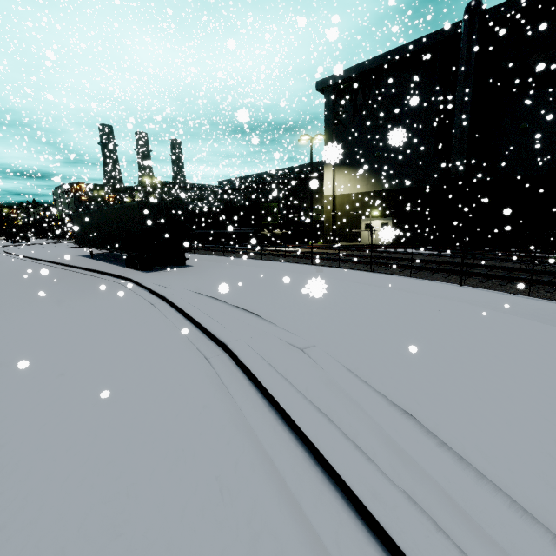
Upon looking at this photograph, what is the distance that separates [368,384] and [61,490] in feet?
12.5

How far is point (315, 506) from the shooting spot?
8.40 feet

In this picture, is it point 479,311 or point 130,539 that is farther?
point 479,311

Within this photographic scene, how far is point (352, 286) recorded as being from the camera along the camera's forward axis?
10.1 m

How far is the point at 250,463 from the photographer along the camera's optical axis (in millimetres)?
3119

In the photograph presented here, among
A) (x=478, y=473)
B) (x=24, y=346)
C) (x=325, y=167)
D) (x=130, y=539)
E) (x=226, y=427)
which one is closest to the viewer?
(x=130, y=539)

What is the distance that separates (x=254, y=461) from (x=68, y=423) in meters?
2.75

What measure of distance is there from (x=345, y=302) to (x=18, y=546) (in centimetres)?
727

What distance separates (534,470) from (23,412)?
640 cm

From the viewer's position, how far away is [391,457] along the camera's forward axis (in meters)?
2.83

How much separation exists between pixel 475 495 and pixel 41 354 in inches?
305

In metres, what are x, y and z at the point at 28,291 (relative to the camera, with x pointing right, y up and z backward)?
(-11.18, -0.60, -12.45)

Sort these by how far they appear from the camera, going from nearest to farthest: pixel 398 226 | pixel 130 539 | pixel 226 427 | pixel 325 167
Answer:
pixel 130 539 → pixel 226 427 → pixel 398 226 → pixel 325 167

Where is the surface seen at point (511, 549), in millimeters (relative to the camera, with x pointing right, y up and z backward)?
(1665, -1938, -1984)

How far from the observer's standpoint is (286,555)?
2244 millimetres

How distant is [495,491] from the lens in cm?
240

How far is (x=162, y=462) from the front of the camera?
3.17 meters

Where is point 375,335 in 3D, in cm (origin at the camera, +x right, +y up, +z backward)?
(203, -120, -577)

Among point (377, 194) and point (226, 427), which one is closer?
point (226, 427)

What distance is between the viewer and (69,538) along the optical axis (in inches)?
95.7

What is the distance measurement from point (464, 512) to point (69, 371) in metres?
6.24

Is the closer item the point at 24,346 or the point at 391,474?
the point at 391,474

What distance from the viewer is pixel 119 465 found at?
315 centimetres
